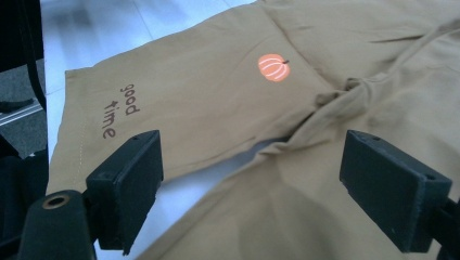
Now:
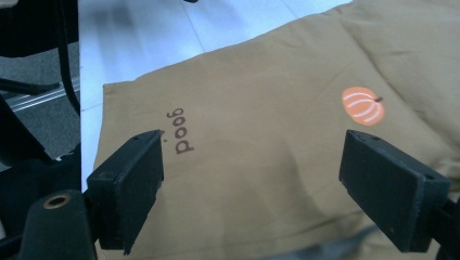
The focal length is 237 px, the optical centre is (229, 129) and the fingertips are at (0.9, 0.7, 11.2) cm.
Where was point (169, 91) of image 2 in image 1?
[122, 72]
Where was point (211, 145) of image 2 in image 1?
[154, 106]
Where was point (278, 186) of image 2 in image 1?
[206, 130]
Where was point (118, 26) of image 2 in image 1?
[78, 25]
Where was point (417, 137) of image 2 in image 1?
[313, 86]
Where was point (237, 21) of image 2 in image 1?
[180, 14]
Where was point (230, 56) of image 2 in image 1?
[173, 41]
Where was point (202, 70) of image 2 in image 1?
[150, 54]
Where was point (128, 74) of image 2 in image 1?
[87, 61]
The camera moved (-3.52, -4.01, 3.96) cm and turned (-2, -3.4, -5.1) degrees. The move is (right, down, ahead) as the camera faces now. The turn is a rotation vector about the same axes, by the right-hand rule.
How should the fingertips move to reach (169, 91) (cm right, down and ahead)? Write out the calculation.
In image 1: (122, 72)
Lens distortion: small
Corrected for the turn = (122, 72) rotated by (2, 3.4, 5.1) degrees = (143, 56)
Parallax in y = 56 - 91 = -35 px
Pixels from centre = 56 - 129 = -73 px
Depth = (focal length × move down - pixels from centre × move ahead) / parallax = (237 × (-4.01) - (-73) × 3.96) / (-35) = (-950.37 - (-289.08)) / (-35) = -661.29 / (-35) = 18.9 cm
Right of the camera = (x - centre x) × depth / focal length = (169 - 229) × 18.9 / 237 = -4.8 cm
Down from the camera = (y - centre y) × depth / focal length = (91 - 129) × 18.9 / 237 = -3.0 cm
Offset = (right, down, depth) - fingertips = (-4.8, -3.0, 18.9) - (0.9, 0.7, 11.2) = (-5.7, -3.7, 7.7) cm
Would the fingertips close on that exact spot? no
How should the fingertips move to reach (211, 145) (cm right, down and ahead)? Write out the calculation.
In image 1: (154, 106)
Lens distortion: small
Corrected for the turn = (154, 106) rotated by (2, 3.4, 5.1) degrees = (172, 92)
Parallax in y = 92 - 145 = -53 px
Pixels from centre = 92 - 129 = -37 px
Depth = (focal length × move down - pixels from centre × move ahead) / parallax = (237 × (-4.01) - (-37) × 3.96) / (-53) = (-950.37 - (-146.52)) / (-53) = -803.85 / (-53) = 15.2 cm
Right of the camera = (x - centre x) × depth / focal length = (211 - 229) × 15.2 / 237 = -1.2 cm
Down from the camera = (y - centre y) × depth / focal length = (145 - 129) × 15.2 / 237 = 1.0 cm
Offset = (right, down, depth) - fingertips = (-1.2, 1.0, 15.2) - (0.9, 0.7, 11.2) = (-2.1, 0.3, 4.0) cm
Would the fingertips close on that exact spot? no
